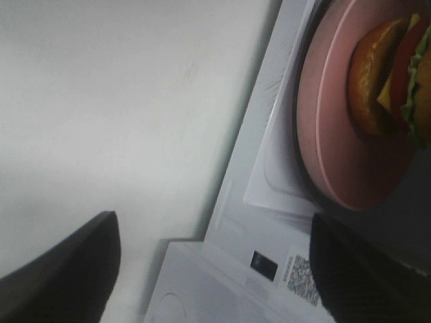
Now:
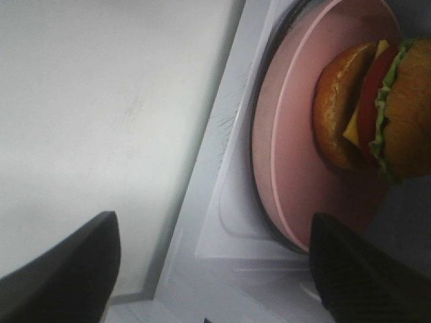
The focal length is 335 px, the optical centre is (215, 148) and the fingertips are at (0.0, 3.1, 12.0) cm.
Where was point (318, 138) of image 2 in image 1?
[351, 106]
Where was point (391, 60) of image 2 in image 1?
[423, 31]
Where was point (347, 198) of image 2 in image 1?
[374, 165]
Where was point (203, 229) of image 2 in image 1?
[250, 178]
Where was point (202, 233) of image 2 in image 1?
[250, 181]
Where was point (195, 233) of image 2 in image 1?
[244, 181]
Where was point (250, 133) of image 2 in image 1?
[294, 95]
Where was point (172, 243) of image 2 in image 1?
[221, 193]
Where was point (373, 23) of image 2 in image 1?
[405, 0]
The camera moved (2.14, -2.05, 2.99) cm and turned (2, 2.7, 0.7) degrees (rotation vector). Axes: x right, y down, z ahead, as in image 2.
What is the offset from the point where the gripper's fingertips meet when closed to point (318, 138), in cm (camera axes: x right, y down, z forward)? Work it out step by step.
In image 1: (351, 106)
Lens distortion: small
Corrected for the turn = (351, 106) rotated by (-2, -2.7, -0.7) degrees = (332, 117)
Parallax in y = 117 − 138 = -21 px
Pixels from centre = 117 − 148 = -31 px
Depth = (focal length × move down − pixels from centre × move ahead) ÷ parallax = (335 × (-2.05) − (-31) × 2.99) ÷ (-21) = (-686.75 − (-92.69)) ÷ (-21) = -594.06 ÷ (-21) = 28.3 cm
Right of the camera = (x − centre x) × depth ÷ focal length = (318 − 215) × 28.3 ÷ 335 = 8.7 cm
Down from the camera = (y − centre y) × depth ÷ focal length = (138 − 148) × 28.3 ÷ 335 = -0.8 cm
Offset = (right, down, depth) − fingertips = (8.7, -0.8, 28.3) − (0.0, 3.1, 12.0) = (8.7, -3.9, 16.3) cm
Would the fingertips close on that exact spot? no
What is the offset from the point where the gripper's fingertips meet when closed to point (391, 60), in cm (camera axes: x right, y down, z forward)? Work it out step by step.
In image 1: (423, 31)
Lens distortion: small
Corrected for the turn = (423, 31) rotated by (-2, -2.7, -0.7) degrees = (398, 45)
Parallax in y = 45 − 60 = -15 px
Pixels from centre = 45 − 148 = -103 px
Depth = (focal length × move down − pixels from centre × move ahead) ÷ parallax = (335 × (-2.05) − (-103) × 2.99) ÷ (-15) = (-686.75 − (-307.97)) ÷ (-15) = -378.78 ÷ (-15) = 25.3 cm
Right of the camera ≈ 13.1 cm
Down from the camera ≈ -6.6 cm
Offset = (right, down, depth) − fingertips = (13.1, -6.6, 25.3) − (0.0, 3.1, 12.0) = (13.1, -9.7, 13.3) cm
Would the fingertips close on that exact spot? no
